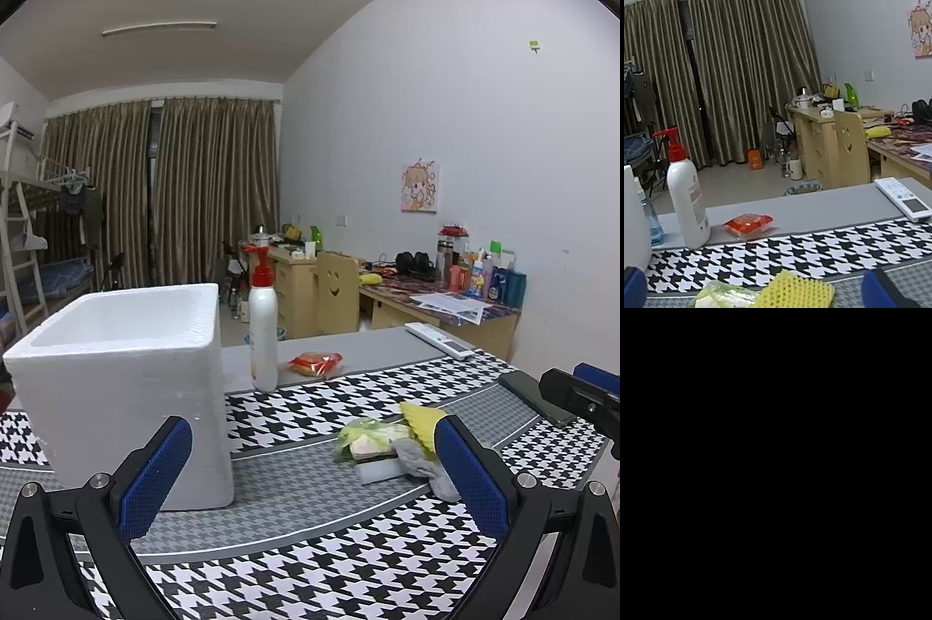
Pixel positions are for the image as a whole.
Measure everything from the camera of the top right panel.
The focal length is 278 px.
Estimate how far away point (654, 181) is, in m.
3.543
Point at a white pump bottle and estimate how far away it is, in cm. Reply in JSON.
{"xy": [686, 197], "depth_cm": 41.1}
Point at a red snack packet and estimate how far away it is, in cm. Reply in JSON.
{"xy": [749, 224], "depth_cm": 44.3}
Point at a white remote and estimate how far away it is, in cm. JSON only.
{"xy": [904, 199], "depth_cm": 43.7}
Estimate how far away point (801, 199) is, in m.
0.557
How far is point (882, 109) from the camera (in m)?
1.873
